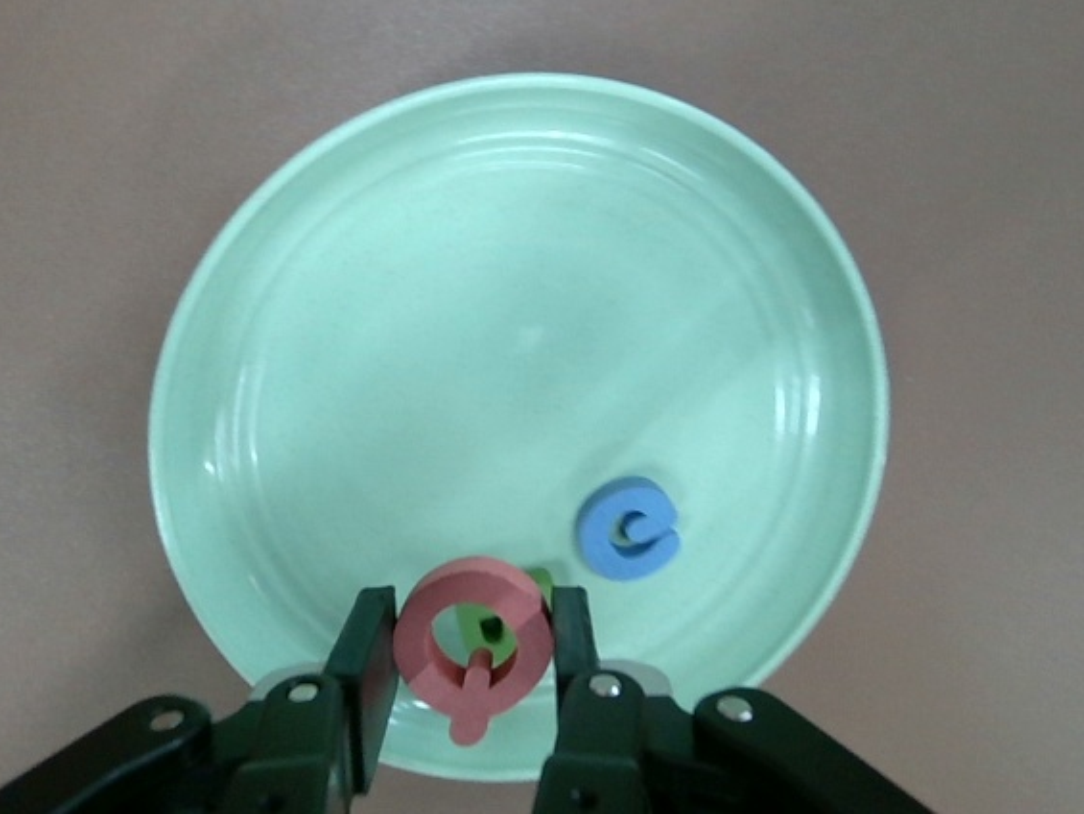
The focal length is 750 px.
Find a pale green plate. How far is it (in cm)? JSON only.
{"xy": [522, 290], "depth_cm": 20.9}
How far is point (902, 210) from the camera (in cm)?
22.2
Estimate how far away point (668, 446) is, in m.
0.23
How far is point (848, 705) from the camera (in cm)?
26.1
